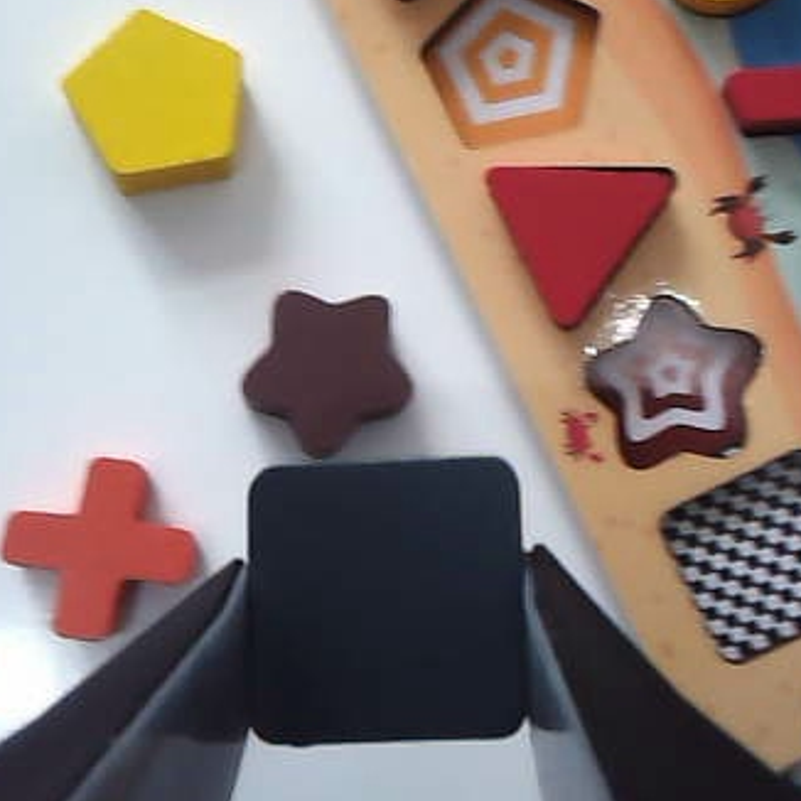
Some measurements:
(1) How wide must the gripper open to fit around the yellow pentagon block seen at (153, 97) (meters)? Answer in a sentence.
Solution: I'd put it at 0.035 m.
